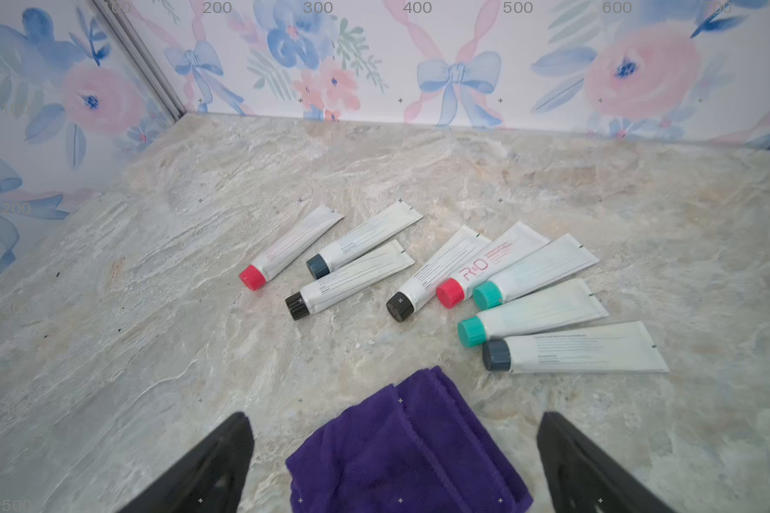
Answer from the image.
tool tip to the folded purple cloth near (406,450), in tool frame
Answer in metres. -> 0.002 m to the right, 0.169 m down, 0.099 m forward
